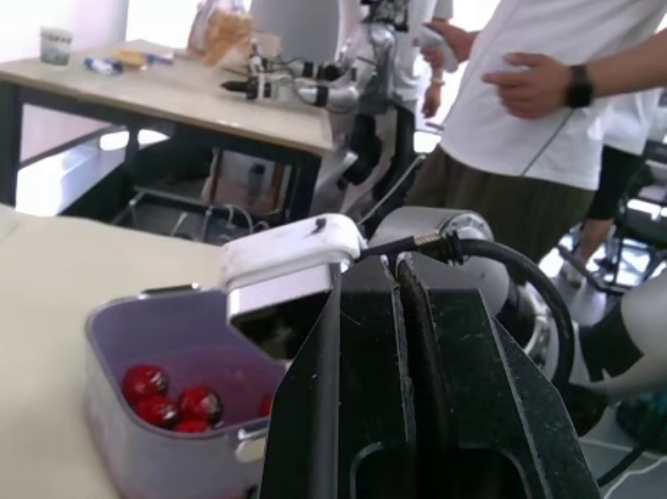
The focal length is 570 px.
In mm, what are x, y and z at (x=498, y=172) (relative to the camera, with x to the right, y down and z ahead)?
(296, -138, 1000)

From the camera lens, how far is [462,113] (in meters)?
1.051

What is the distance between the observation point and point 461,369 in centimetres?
6.4

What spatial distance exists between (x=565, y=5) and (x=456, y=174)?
34.3 cm

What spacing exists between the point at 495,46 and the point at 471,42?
134 millimetres

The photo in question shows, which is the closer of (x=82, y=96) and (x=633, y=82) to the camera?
(x=633, y=82)

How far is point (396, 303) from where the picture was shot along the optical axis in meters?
0.076

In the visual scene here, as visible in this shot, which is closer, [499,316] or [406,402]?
[406,402]

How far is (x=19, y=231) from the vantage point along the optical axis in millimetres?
610

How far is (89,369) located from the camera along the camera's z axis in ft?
1.149

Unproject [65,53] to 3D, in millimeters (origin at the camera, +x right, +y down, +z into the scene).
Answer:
(-636, -465, 1325)

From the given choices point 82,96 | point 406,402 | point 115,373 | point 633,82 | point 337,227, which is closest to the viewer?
point 406,402

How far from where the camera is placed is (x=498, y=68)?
0.986m

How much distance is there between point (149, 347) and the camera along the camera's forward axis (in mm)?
421

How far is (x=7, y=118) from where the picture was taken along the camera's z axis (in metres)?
1.212

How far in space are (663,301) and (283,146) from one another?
104.2cm

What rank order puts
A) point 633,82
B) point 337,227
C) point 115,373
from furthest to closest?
point 633,82
point 115,373
point 337,227

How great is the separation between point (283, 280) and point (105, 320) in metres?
0.263

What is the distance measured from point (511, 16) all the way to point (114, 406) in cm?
92.9

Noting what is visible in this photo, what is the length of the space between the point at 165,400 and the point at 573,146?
82.3 cm

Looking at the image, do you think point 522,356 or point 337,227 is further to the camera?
point 337,227

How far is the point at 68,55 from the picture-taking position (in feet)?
4.394

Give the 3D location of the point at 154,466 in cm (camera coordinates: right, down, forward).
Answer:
(-9.8, 11.9, 31.3)
